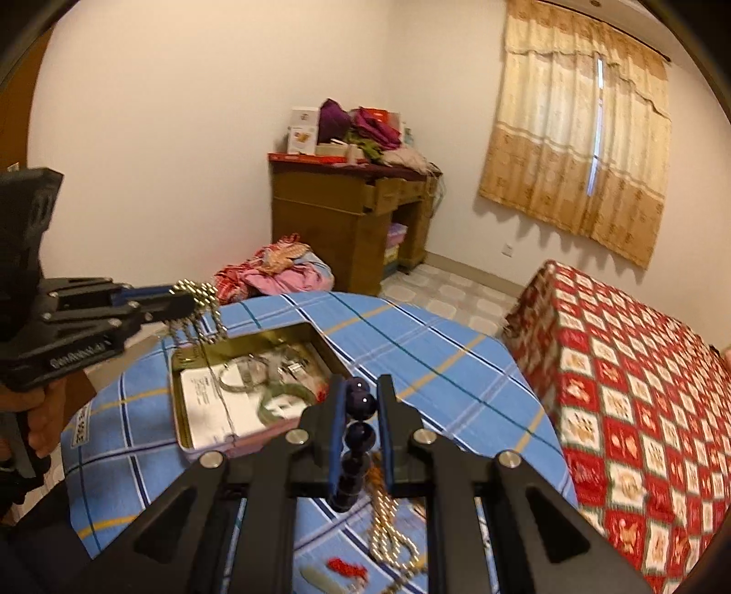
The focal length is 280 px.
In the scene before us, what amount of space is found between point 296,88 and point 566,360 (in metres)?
1.69

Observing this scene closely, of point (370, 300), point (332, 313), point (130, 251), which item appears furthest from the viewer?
point (130, 251)

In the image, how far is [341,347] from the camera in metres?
0.41

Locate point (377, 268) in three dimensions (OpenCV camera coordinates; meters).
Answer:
(0.117, -0.246, 1.572)

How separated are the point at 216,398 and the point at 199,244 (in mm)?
1116

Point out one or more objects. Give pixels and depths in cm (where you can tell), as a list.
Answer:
- pearl string (389, 535)
- white paper (208, 407): 28.8 cm
- tin box (183, 414): 25.9 cm
- silver bangle (238, 377)
- green bangle (286, 398)

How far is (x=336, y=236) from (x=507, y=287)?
1.52 m

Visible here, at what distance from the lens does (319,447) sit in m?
0.08

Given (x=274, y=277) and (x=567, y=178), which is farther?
(x=567, y=178)

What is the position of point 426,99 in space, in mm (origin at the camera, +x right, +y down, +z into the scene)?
(551, -1678, 1700)

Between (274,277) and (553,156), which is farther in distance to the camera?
(553,156)

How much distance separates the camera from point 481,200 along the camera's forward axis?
1.89 m

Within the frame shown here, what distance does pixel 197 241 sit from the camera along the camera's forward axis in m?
1.14

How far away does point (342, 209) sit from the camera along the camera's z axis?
1234 mm

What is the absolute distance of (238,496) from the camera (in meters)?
0.06

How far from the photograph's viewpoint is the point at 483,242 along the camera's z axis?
2.04m

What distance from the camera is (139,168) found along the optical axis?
2.392 ft

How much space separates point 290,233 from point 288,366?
4.069 ft
